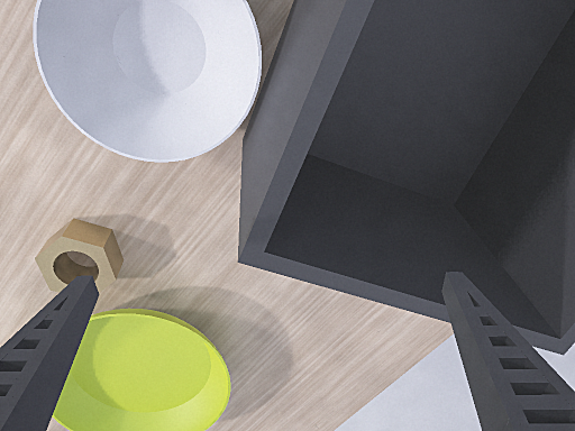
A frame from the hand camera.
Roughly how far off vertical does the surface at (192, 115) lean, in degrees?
46°
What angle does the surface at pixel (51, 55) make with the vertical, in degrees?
42°
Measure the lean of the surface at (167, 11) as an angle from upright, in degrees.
90°
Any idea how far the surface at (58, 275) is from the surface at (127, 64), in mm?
126 mm
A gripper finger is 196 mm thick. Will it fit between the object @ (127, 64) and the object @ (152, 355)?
no
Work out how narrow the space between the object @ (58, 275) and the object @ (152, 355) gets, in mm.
10 mm
